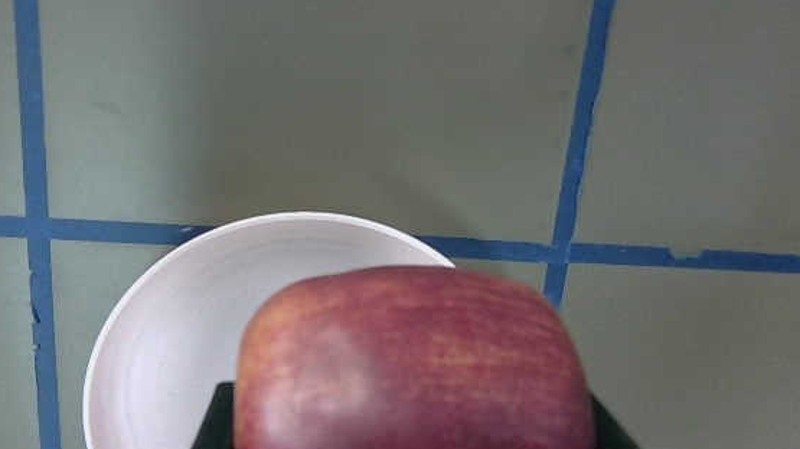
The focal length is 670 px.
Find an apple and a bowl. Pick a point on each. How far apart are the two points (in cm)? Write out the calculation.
Apple: pixel (415, 418), depth ≈ 11.5 cm
Bowl: pixel (169, 341), depth ≈ 30.8 cm
Difference across the image ≈ 9.5 cm
Depth difference = 30.8 - 11.5 = 19.3 cm
Straight-line distance = sqrt(difference across the image^2 + depth difference^2) = sqrt(9.5^2 + 19.3^2) = 21.5 cm
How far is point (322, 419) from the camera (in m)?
0.115
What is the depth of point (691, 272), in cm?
32.2
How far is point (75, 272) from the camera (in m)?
0.303
